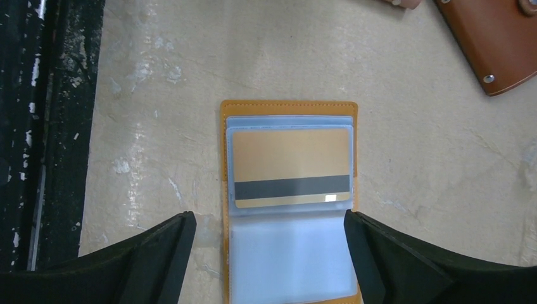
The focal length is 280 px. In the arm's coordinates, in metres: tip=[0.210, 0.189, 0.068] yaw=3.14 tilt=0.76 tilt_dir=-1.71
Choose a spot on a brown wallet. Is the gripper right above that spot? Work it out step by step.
Brown wallet: at (492, 25)
Going straight down, the gripper lands at: (259, 206)
Error right in the image ≈ 0.182 m
Error up in the image ≈ 0.138 m
Image right, in the arm's axes = (cos(yaw), sin(yaw)) = (cos(3.14), sin(3.14)) = (-1.000, 0.002)
Image up, in the arm's axes = (-sin(yaw), cos(yaw)) = (-0.002, -1.000)
Move = error right × image right + error up × image up = 0.182 × (-1.000, 0.002) + 0.138 × (-0.002, -1.000) = (-0.182, -0.138) m
New position = tip + move = (0.210, 0.189) + (-0.182, -0.138) = (0.028, 0.051) m
Distance to move = √((-0.182)² + (-0.138)²) = 0.228 m
Lined up (within 0.02 m)? 0.228 ≥ 0.02, so no
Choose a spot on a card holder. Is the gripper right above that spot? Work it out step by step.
Card holder: at (289, 189)
Going straight down, the gripper lands at: (259, 206)
Error right in the image ≈ 0.022 m
Error up in the image ≈ 0.012 m
Image right, in the arm's axes = (cos(yaw), sin(yaw)) = (cos(3.14), sin(3.14)) = (-1.000, 0.002)
Image up, in the arm's axes = (-sin(yaw), cos(yaw)) = (-0.002, -1.000)
Move = error right × image right + error up × image up = 0.022 × (-1.000, 0.002) + 0.012 × (-0.002, -1.000) = (-0.022, -0.012) m
New position = tip + move = (0.210, 0.189) + (-0.022, -0.012) = (0.188, 0.177) m
Distance to move = √((-0.022)² + (-0.012)²) = 0.025 m
Lined up (within 0.02 m)? 0.025 ≥ 0.02, so no
